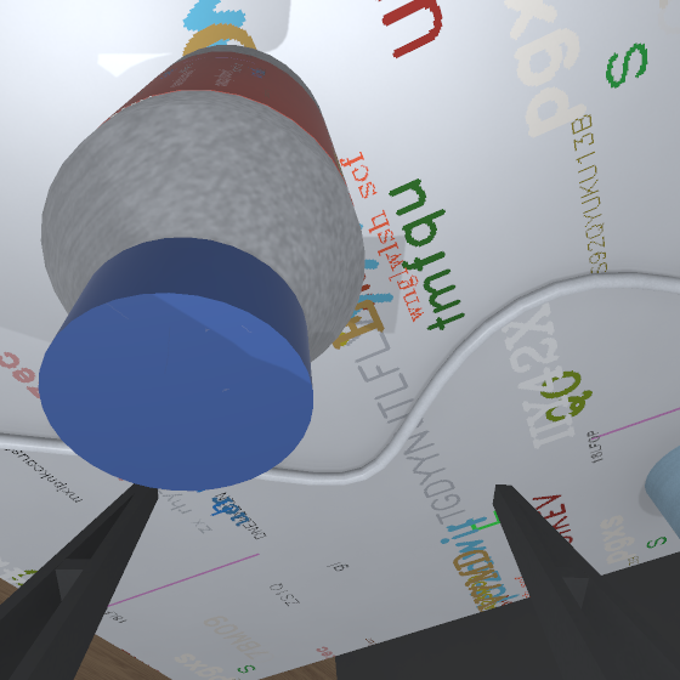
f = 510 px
### Does point <326, 525> or the bottle at <198, 275> sit farther from the camera?
point <326, 525>

### What distance is point <588, 113> from the camera at? Use centimeters.
14.8

### Camera distance of point <553, 33>? Use centimeters.
13.5

### what's the gap in depth from point <249, 12> to point <239, 488>
Use centimeters.
10.3

### Report the depth value at point <89, 493>. Use centimeters.
22.0

### How far is point <588, 536> from me, looking through this camera? Use centimeters.
28.2

### In the actual world, point <326, 525> is how far from the bottle at <198, 275>? Use centimeters.
22.1

